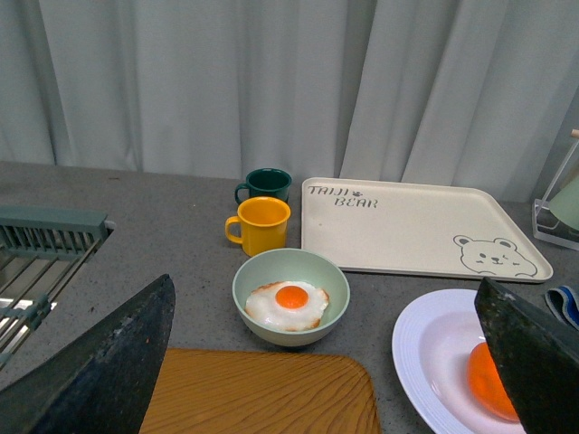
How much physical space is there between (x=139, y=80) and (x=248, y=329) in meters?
0.495

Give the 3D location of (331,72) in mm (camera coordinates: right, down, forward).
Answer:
(73, -254, 611)

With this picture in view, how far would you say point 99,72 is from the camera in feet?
2.097

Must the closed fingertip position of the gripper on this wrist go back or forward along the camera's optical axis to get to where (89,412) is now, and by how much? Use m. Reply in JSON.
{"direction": "back", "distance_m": 0.038}

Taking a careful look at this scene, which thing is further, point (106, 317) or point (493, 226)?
point (493, 226)

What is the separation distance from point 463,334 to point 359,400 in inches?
6.53

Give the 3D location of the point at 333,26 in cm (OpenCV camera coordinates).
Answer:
(7.1, -31.2, 57.1)

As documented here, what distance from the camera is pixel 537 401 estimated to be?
0.077 metres

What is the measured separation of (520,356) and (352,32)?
0.616 meters

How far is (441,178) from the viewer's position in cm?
71.9

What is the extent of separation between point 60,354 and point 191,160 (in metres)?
0.696

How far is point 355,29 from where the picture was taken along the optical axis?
0.588m

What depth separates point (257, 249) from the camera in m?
0.523

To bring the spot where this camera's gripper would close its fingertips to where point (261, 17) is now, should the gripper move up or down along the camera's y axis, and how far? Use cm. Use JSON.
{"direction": "up", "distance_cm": 35.2}

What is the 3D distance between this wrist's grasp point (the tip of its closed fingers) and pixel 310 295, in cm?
35.2

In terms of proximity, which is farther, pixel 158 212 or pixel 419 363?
pixel 158 212

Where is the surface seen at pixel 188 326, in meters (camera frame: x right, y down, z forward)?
(-0.118, 0.123, 0.424)

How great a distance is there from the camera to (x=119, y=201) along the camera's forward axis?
0.658 meters

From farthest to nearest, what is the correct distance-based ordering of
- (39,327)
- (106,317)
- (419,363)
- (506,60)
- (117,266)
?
(506,60), (117,266), (39,327), (419,363), (106,317)

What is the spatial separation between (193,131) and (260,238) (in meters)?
0.306

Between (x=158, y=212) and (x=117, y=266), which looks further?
(x=158, y=212)

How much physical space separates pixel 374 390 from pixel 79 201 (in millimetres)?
589

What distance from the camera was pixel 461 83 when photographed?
1.979 ft

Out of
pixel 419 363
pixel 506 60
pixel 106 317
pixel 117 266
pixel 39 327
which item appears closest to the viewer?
pixel 106 317

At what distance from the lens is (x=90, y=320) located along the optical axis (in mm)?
427

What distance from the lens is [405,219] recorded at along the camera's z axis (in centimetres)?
64.2

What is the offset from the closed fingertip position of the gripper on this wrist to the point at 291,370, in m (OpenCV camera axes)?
(-0.007, 0.133, 0.267)
